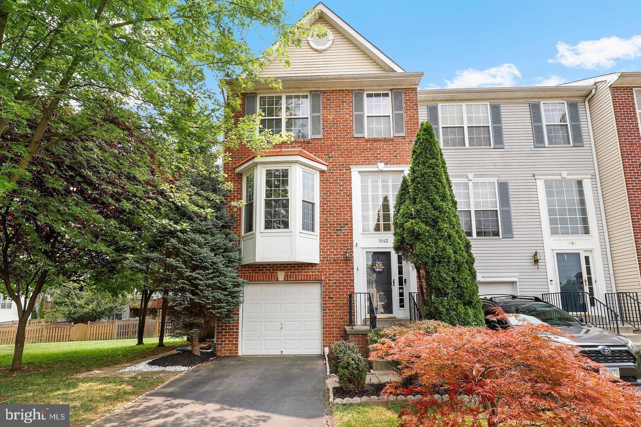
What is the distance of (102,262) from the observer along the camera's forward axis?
11.0 m

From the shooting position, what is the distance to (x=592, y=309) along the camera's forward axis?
36.7 feet

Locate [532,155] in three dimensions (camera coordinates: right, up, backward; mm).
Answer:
(7366, 2002, -12672)

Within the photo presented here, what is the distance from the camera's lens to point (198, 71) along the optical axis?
771cm

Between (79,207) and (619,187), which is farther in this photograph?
(619,187)

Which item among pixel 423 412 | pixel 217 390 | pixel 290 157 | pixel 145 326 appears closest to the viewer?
pixel 423 412

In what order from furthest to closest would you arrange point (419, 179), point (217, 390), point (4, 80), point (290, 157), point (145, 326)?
point (145, 326)
point (290, 157)
point (419, 179)
point (217, 390)
point (4, 80)

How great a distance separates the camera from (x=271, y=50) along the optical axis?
11219 millimetres

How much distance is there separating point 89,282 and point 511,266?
13.8 meters

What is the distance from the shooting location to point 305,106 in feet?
39.3

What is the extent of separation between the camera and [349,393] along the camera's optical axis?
6.38 metres

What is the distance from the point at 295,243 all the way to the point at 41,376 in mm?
6673

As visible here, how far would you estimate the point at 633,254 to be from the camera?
11.1 meters

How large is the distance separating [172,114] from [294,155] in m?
4.04

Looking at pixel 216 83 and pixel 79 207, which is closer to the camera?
pixel 79 207

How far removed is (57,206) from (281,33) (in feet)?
20.0

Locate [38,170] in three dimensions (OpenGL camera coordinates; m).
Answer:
(-6.26, 0.96, -8.09)

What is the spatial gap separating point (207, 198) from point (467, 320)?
24.3 ft

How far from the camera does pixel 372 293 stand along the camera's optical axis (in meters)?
10.7

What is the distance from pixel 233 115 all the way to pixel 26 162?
6.39 meters

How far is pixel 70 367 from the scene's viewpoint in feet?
31.4

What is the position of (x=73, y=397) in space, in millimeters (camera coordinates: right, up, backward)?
(-4397, -3281, -6488)

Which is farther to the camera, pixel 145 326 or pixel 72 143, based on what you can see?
pixel 145 326
